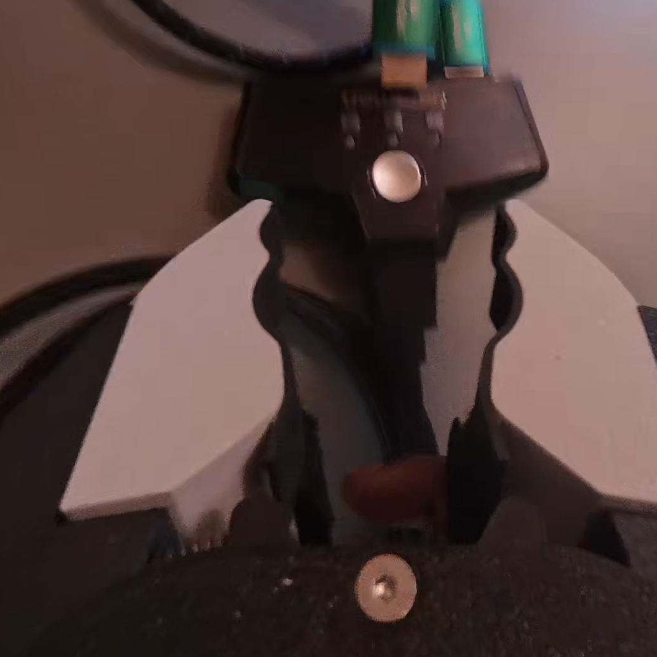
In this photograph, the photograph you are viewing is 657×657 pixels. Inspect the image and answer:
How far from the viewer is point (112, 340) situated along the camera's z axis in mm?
91

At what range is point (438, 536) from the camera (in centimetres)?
16.7

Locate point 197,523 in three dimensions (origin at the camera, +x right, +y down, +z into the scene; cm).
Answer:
(-1.6, 2.3, 7.3)

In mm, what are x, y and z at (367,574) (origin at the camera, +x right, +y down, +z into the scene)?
(5, 24, 57)

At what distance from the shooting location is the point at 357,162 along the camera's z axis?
0.477 ft

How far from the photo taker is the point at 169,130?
0.548 feet

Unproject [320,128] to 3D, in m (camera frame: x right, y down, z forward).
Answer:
(-0.002, -0.061, 0.147)

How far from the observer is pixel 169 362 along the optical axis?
86 millimetres

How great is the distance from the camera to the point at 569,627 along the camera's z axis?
5.1cm

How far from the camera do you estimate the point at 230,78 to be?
0.167m

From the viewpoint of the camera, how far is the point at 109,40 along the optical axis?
16.7 cm

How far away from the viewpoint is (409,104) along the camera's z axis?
145mm

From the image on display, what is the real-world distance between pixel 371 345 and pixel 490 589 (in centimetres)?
10.8
